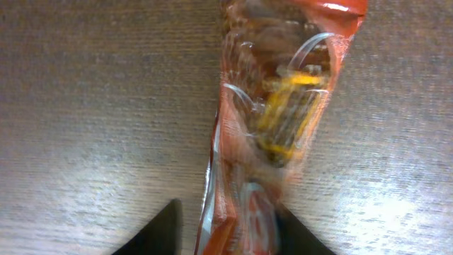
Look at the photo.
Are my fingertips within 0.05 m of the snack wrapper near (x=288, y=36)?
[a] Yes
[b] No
[b] No
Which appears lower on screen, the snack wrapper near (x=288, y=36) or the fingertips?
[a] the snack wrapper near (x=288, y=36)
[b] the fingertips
[b] the fingertips
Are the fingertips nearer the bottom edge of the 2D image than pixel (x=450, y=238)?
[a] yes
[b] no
[b] no
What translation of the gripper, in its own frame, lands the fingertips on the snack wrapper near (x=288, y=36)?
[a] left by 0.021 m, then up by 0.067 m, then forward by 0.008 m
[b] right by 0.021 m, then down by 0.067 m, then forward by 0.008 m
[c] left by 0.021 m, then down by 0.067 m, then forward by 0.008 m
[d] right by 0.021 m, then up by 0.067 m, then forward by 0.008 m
[d] right by 0.021 m, then up by 0.067 m, then forward by 0.008 m
